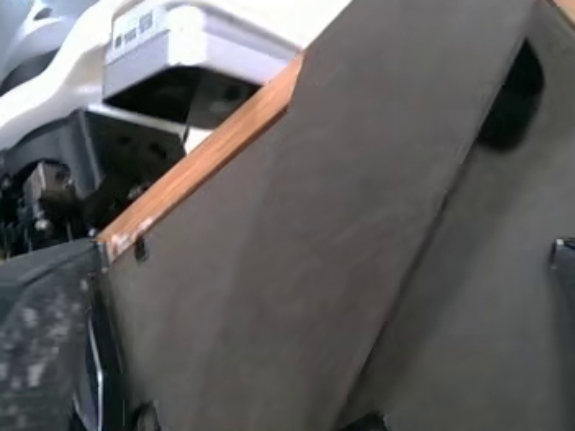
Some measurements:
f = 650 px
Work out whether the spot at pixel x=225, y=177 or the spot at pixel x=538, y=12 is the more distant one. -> The spot at pixel x=225, y=177
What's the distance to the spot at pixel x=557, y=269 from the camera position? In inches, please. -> 4 inches
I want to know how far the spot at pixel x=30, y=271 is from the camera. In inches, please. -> 3 inches
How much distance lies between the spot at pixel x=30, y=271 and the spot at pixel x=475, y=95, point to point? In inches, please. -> 3 inches
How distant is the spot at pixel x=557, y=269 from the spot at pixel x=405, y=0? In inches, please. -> 2 inches
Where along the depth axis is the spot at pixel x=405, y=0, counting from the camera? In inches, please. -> 5 inches
